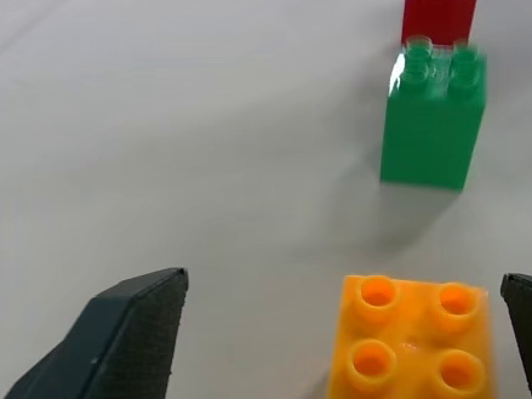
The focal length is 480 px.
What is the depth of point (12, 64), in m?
0.28
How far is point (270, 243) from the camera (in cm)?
17.1
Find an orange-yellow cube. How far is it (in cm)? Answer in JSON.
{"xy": [411, 380], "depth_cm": 9.3}
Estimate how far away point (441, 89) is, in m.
0.16
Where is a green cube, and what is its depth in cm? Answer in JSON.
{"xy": [435, 109], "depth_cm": 16.1}
